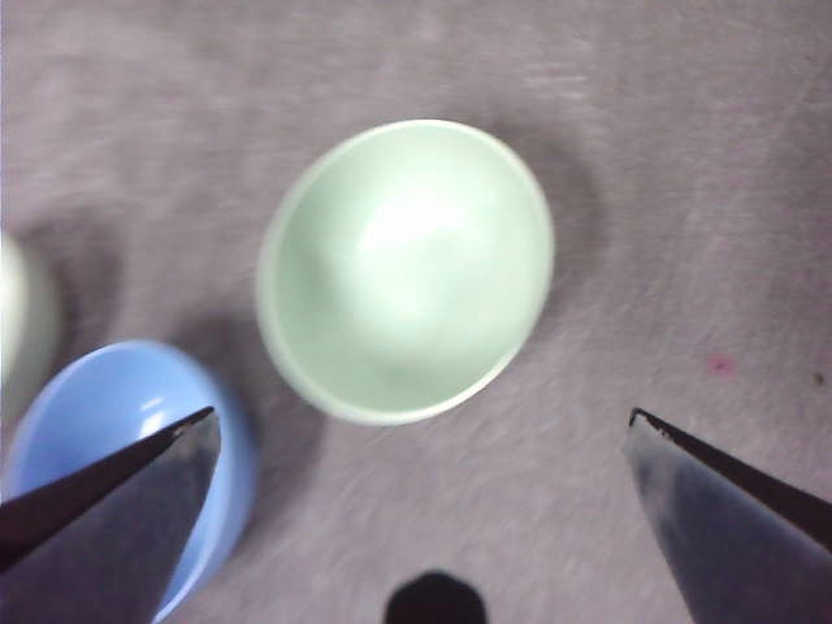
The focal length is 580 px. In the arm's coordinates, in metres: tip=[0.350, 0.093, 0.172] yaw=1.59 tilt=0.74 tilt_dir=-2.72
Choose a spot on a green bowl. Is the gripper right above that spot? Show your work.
Green bowl: pixel (408, 250)
Going straight down, the gripper lands at: (533, 457)
Error right in the picture ≈ -0.059 m
Error up in the picture ≈ 0.107 m
Picture right, in the arm's axes = (cos(yaw), sin(yaw)) = (cos(1.59), sin(1.59)) = (-0.019, 1.000)
Picture up, in the arm's axes = (-sin(yaw), cos(yaw)) = (-1.000, -0.019)
Move = error right × picture right + error up × picture up = -0.059 × (-0.019, 1.000) + 0.107 × (-1.000, -0.019) = (-0.106, -0.061) m
Target = tip + move = (0.350, 0.093) + (-0.106, -0.061) = (0.244, 0.032) m
Length of the move = √((-0.106)² + (-0.061)²) = 0.122 m
Lined up (within 0.02 m)? 0.122 ≥ 0.02, so no
